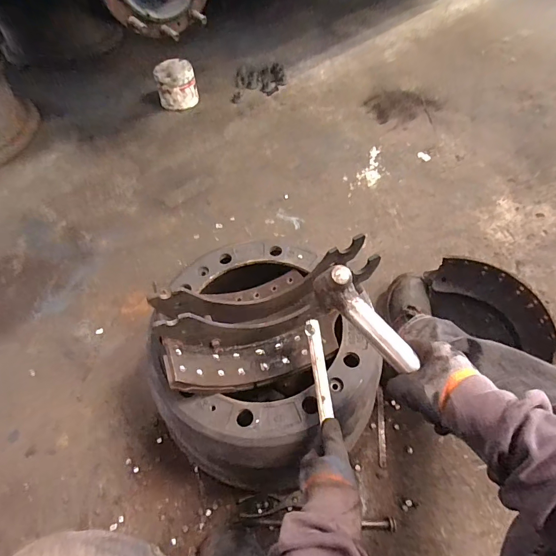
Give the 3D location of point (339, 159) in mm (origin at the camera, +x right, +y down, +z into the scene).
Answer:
(224, -429, 1356)

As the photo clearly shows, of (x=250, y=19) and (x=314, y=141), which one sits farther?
(x=250, y=19)

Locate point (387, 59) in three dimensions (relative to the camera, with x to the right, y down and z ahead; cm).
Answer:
(53.7, -107.6, 184.4)

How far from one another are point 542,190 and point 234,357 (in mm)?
1228

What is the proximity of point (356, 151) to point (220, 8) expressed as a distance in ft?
3.68

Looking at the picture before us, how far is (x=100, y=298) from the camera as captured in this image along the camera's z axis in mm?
1017

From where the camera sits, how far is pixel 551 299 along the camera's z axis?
0.99m

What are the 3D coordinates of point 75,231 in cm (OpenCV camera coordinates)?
(-62.9, -14.4, 116.5)

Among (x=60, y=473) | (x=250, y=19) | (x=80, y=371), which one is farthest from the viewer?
(x=250, y=19)

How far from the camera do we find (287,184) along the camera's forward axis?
127.9 centimetres

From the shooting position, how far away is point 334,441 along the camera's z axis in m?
0.48

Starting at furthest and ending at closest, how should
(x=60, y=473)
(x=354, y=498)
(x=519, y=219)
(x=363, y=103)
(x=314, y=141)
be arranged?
(x=363, y=103)
(x=314, y=141)
(x=519, y=219)
(x=60, y=473)
(x=354, y=498)

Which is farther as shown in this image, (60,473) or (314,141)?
(314,141)

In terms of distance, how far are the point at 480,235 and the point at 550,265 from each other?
198 mm

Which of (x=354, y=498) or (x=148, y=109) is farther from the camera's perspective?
(x=148, y=109)

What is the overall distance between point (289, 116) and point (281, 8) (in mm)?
862

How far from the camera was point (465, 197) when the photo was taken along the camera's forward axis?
1.22m

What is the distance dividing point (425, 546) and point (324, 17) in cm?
237.1

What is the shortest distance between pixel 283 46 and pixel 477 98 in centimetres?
106.2

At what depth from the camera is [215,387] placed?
0.58 meters

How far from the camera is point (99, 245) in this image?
112.1 centimetres

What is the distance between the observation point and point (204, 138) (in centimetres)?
146.0

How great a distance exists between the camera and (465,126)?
4.730ft
